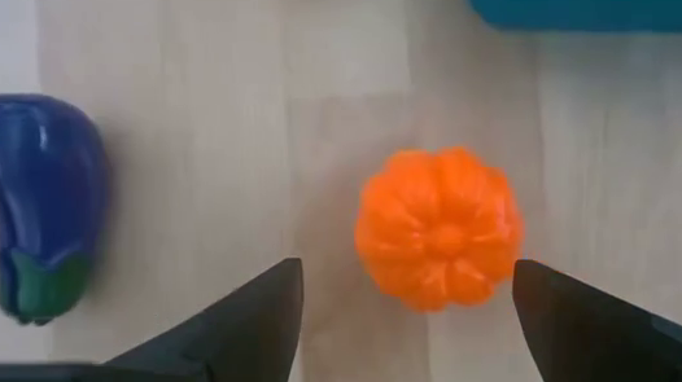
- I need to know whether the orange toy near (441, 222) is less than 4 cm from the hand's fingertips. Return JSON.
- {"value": true}
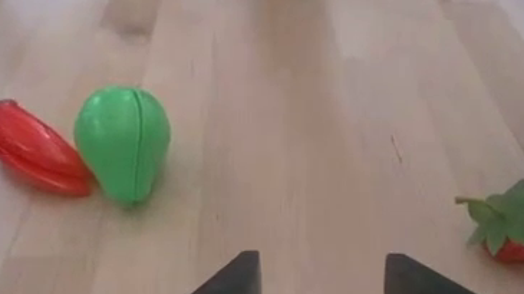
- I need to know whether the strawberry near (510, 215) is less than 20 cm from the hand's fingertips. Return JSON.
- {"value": true}
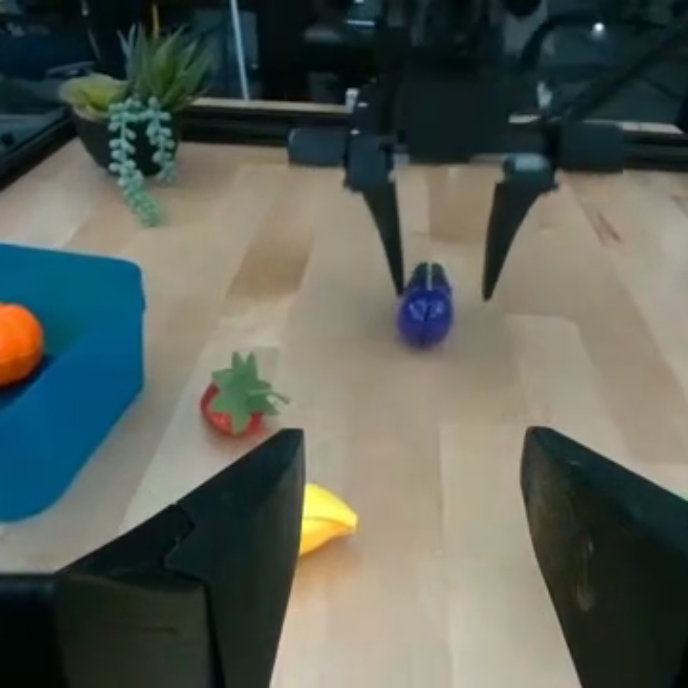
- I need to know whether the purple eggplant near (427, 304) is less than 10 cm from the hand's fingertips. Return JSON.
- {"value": false}
